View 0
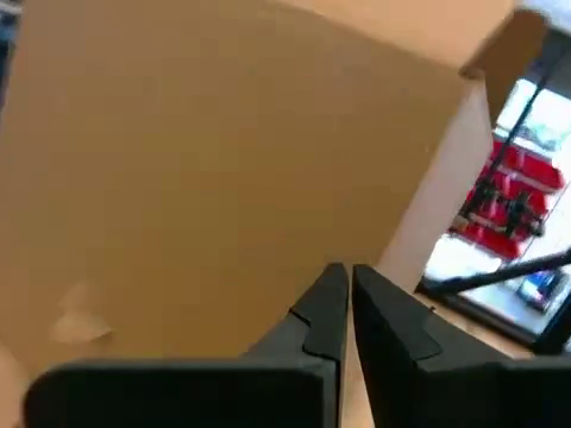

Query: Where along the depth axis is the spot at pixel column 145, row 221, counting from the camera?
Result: 7.7 inches
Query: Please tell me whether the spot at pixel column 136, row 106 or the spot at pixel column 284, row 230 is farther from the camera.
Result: the spot at pixel column 136, row 106
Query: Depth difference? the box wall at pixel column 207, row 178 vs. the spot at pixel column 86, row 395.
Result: 5.4 inches
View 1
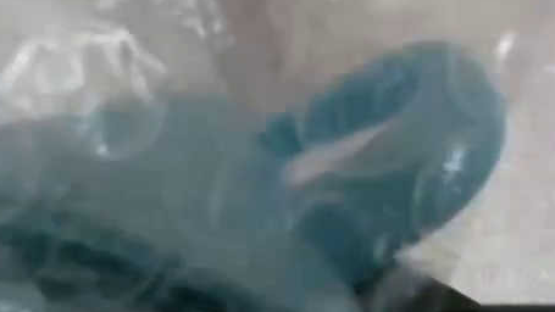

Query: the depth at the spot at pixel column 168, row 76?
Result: 6.1 inches
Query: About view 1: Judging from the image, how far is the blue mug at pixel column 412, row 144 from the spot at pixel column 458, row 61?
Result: 1.4 inches
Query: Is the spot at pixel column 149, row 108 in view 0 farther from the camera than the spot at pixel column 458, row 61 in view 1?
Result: yes
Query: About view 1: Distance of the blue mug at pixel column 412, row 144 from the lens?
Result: 6.2 inches
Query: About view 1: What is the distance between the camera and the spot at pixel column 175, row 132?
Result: 6.3 inches
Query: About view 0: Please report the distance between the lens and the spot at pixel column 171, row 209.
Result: 7.3 inches
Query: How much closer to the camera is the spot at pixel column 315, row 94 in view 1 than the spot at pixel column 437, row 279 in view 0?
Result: 25.0 inches
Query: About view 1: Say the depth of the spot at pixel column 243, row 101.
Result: 6.2 inches
